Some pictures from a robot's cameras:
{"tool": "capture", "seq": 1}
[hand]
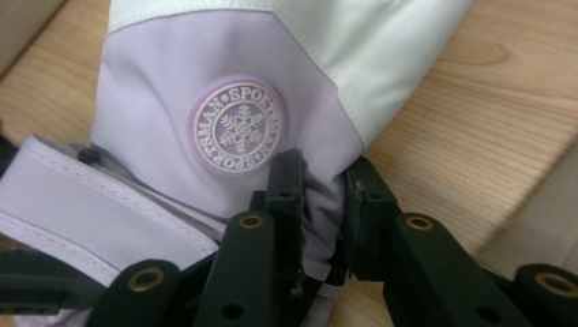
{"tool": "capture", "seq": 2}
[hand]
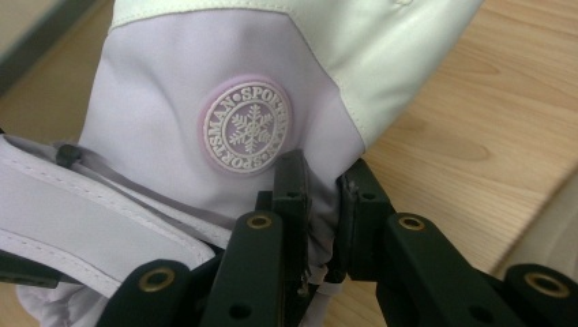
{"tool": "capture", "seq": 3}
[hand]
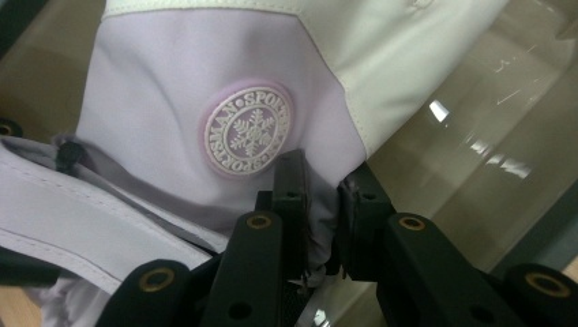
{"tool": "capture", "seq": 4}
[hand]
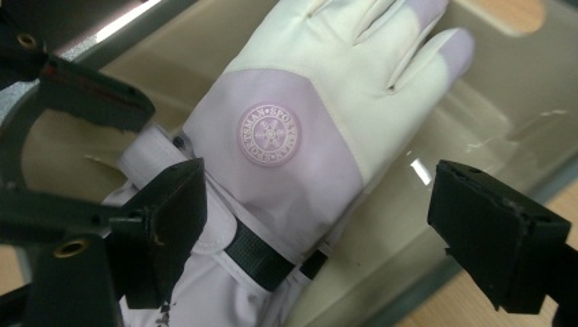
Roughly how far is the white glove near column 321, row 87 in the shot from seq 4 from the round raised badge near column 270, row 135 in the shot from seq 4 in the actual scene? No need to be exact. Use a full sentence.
The straight-line distance between the white glove near column 321, row 87 in the shot from seq 4 and the round raised badge near column 270, row 135 in the shot from seq 4 is 3 cm.
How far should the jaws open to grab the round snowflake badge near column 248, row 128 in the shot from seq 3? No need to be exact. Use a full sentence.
From the image, the width of the round snowflake badge near column 248, row 128 in the shot from seq 3 is estimated at 2 cm.
